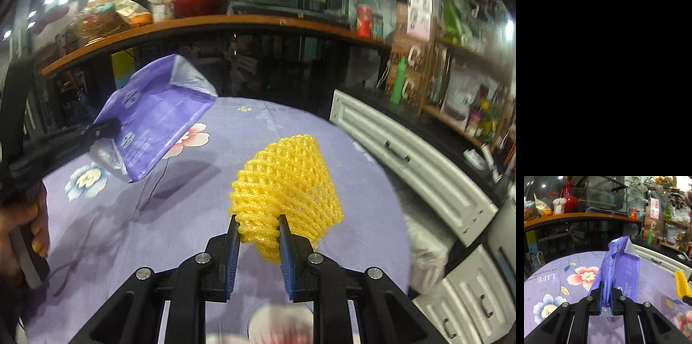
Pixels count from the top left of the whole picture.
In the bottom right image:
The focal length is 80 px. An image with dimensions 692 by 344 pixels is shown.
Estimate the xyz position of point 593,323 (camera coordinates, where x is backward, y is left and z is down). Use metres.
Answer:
(-0.147, 0.034, 0.156)

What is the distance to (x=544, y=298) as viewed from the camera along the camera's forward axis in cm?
18.4

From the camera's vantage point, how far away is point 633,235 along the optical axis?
1.221 metres

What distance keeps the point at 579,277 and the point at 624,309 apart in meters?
0.282

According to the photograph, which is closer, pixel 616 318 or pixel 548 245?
pixel 616 318

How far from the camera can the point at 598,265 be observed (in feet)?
1.296

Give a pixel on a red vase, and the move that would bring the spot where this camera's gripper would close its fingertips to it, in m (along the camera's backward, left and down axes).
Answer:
(569, 200), offset (-0.402, 0.351, -0.609)

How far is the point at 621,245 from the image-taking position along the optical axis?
13.5cm

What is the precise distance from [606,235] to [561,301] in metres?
1.454

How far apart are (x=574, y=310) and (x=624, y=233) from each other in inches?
55.95

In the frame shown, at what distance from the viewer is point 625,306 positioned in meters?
0.062

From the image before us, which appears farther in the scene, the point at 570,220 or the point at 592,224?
the point at 592,224

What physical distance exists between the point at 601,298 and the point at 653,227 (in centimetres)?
101.5

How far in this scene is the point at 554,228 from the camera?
4.211 ft

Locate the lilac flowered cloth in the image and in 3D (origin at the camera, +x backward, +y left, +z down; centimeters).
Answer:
(554, 274), at (-30.4, 24.8, 6.4)

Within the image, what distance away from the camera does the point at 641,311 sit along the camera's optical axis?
5.9 centimetres

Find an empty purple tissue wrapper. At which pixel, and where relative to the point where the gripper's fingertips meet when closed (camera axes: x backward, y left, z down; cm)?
(619, 268), offset (-1.4, -2.4, -2.3)

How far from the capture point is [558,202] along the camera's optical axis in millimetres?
337

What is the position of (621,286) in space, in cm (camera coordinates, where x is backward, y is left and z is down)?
(-12.9, -2.3, 4.6)

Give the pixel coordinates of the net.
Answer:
(682, 284)

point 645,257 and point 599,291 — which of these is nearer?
point 599,291
